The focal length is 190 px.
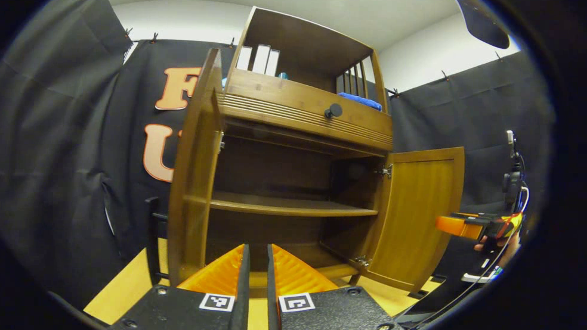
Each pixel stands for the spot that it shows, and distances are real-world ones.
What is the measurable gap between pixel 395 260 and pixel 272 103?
2.102 ft

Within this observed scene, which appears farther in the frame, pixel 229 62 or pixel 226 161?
pixel 229 62

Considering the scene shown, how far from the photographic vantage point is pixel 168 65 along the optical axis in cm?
78.1

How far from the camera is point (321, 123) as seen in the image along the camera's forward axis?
497mm

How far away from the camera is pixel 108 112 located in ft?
2.03

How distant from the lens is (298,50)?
30.25 inches

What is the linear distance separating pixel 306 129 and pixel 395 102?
1113 millimetres

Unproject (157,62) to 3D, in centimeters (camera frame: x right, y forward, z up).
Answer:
(-77.6, 75.7, 68.8)

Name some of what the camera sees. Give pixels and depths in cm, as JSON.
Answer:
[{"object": "wooden shoe cabinet", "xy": [299, 113], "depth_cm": 47.4}]

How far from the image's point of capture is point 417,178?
1.578ft

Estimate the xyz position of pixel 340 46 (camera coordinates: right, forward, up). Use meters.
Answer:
(0.249, 0.718, 0.615)

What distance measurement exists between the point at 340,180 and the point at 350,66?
67.4 centimetres

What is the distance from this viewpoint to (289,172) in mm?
854

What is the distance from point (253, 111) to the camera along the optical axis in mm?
426

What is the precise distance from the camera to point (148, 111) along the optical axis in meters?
0.76

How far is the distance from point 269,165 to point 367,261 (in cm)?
60.0

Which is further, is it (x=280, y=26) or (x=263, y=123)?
(x=280, y=26)

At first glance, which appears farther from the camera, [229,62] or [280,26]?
[229,62]
